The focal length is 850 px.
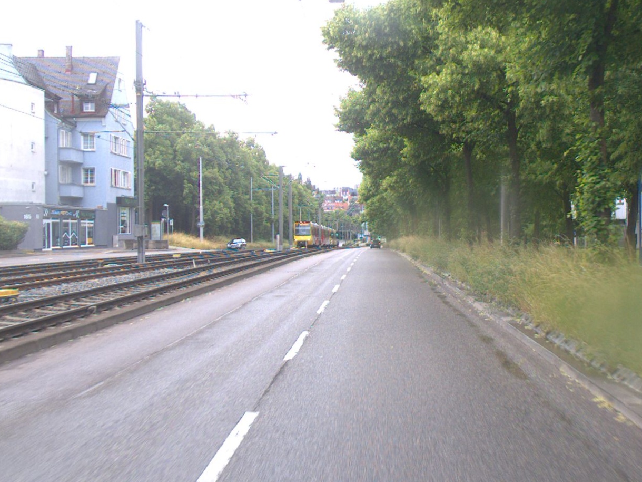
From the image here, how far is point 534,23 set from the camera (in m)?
14.3

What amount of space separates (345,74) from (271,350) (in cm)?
1385

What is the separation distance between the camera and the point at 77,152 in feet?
258

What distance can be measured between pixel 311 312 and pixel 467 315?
114 inches

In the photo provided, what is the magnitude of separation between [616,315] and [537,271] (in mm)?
5103

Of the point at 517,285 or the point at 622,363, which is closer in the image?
the point at 622,363

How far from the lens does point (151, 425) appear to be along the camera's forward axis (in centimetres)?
668

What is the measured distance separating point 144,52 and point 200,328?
96.6ft

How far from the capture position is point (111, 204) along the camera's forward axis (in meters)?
81.7

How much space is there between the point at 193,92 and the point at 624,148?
20926 mm

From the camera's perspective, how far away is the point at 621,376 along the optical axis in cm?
807

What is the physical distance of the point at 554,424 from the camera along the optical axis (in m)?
6.61

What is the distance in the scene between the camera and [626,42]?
558 inches

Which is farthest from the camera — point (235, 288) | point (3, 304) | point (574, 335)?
point (235, 288)

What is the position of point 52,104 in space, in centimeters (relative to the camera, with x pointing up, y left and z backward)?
(1163, 2391, -7824)

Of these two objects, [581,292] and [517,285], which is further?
[517,285]

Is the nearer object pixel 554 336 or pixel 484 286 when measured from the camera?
pixel 554 336

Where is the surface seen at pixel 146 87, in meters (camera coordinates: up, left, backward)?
(6.83, 8.12, -40.53)

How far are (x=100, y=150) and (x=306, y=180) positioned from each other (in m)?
19.7

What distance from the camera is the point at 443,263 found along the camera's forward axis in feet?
102

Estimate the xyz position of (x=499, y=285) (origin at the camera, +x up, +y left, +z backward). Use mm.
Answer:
(-828, -3477, -16355)

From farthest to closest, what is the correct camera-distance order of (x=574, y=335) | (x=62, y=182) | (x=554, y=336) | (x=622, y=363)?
(x=62, y=182) → (x=554, y=336) → (x=574, y=335) → (x=622, y=363)

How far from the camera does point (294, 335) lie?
12227mm
